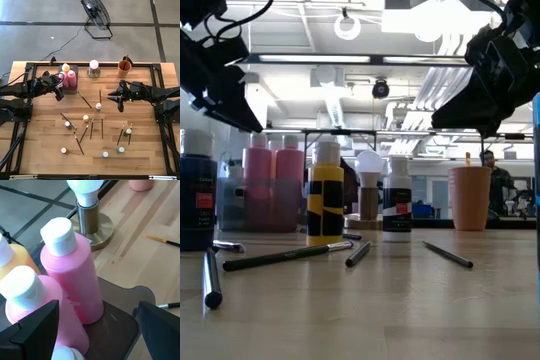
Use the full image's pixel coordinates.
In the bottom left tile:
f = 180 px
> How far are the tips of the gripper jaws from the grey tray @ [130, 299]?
18.0 centimeters
